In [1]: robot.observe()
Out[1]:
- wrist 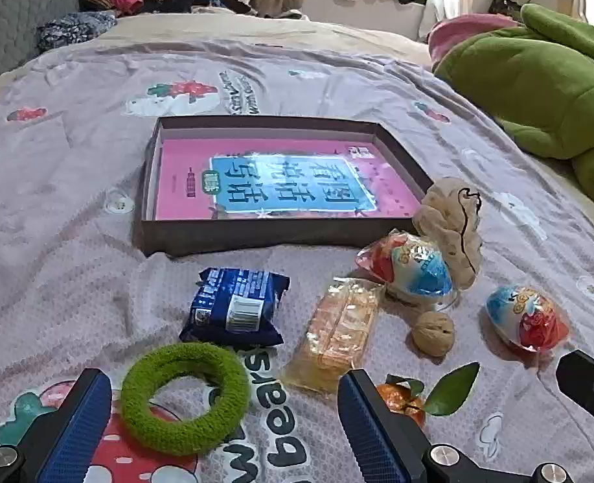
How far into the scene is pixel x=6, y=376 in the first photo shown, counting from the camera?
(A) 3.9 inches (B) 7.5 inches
B
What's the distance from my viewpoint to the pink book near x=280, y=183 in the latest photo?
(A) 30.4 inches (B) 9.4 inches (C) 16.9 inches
C
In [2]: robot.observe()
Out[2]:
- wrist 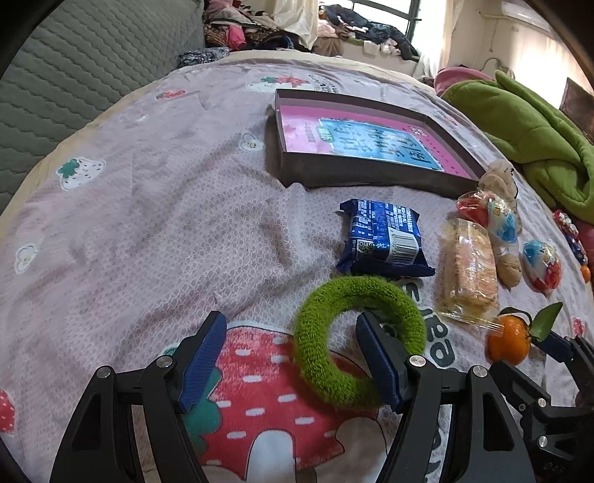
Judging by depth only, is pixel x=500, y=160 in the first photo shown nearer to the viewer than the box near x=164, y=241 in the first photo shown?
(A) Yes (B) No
B
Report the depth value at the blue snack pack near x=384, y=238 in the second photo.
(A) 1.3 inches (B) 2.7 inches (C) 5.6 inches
C
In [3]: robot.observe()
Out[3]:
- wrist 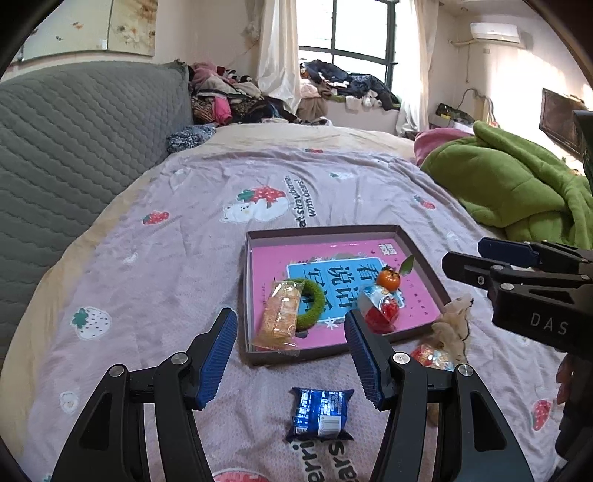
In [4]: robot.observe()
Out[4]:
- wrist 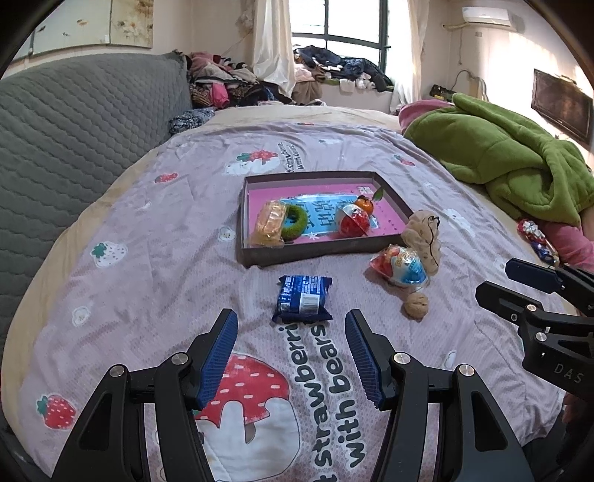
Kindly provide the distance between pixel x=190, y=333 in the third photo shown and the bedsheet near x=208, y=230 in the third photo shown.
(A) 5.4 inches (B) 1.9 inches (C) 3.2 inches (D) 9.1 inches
D
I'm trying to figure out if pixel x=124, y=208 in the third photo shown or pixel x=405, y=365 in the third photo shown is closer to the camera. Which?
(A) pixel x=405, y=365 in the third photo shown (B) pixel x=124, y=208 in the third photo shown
A
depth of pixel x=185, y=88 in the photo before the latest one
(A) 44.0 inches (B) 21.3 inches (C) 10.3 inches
A
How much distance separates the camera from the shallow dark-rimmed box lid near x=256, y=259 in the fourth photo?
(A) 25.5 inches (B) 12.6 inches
B
